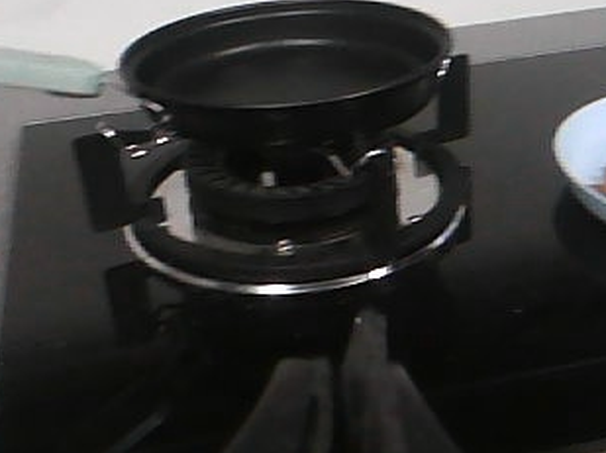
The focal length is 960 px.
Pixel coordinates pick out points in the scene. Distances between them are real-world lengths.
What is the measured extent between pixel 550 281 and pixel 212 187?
0.16 meters

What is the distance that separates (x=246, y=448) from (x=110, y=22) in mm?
665

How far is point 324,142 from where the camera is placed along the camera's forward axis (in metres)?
0.42

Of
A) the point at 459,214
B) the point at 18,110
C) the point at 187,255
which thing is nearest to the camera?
the point at 187,255

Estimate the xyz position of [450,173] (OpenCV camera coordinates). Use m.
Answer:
(0.078, -0.028, 0.505)

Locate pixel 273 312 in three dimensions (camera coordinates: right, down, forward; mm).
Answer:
(-13, 38, 423)

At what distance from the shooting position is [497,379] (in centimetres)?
37.3

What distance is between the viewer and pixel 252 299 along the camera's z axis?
43.3 centimetres

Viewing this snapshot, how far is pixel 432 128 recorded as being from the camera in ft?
1.77

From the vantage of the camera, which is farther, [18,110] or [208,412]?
[18,110]

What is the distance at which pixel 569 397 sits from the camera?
0.36m

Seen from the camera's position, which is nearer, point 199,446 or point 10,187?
point 199,446

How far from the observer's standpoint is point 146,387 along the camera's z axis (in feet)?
1.27

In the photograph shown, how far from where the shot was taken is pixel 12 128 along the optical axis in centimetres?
64.8

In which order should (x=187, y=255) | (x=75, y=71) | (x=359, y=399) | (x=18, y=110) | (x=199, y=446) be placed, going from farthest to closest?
(x=18, y=110) > (x=187, y=255) > (x=75, y=71) > (x=199, y=446) > (x=359, y=399)

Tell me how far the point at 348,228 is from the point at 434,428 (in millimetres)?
354

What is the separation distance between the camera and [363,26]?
532 mm

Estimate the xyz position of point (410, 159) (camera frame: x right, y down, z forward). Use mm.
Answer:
(60, -37, 529)

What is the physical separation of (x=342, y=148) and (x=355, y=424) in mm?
328

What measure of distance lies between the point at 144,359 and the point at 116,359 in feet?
0.04

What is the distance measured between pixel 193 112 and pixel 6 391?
0.14m

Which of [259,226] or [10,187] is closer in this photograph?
[259,226]

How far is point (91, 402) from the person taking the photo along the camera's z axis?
38.2cm
